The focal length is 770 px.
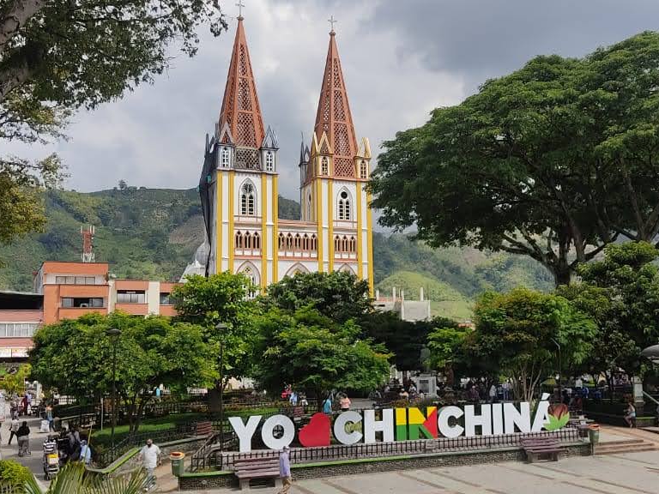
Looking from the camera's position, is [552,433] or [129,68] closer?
[129,68]

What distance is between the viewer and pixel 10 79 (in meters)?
12.3

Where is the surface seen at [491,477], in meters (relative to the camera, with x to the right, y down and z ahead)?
(3.55, 5.06, 16.73)

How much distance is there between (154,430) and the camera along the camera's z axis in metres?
25.4

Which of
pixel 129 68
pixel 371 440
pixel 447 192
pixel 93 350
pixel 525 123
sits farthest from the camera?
pixel 447 192

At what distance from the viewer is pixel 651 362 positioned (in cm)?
2264

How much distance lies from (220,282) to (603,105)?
1758 cm

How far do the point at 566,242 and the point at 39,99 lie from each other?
25428 mm

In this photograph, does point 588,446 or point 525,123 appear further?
point 525,123

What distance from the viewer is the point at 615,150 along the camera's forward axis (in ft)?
80.2

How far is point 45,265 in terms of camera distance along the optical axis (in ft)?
194

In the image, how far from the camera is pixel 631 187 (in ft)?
93.0

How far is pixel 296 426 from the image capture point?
17.9m

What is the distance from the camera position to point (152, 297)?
198 ft

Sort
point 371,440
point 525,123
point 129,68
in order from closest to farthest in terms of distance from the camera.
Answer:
point 129,68 < point 371,440 < point 525,123

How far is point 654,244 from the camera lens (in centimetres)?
2829

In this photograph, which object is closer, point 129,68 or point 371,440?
point 129,68

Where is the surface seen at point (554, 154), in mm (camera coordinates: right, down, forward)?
(7860, -3221, 26435)

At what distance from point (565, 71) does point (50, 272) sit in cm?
4257

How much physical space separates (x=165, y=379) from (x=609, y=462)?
12.3m

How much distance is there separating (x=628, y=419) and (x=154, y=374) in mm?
14416

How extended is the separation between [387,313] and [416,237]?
401cm

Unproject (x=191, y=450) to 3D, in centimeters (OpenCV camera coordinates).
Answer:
(-371, 553, 2131)
